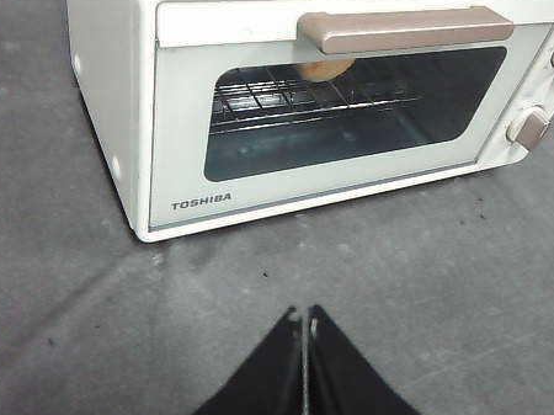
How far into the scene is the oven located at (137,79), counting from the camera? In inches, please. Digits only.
11
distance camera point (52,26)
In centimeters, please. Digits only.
57
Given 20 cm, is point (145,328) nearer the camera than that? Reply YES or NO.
NO
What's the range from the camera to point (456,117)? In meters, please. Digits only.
0.44
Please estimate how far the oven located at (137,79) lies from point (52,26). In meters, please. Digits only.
0.35
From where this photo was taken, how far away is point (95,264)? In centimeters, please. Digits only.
39
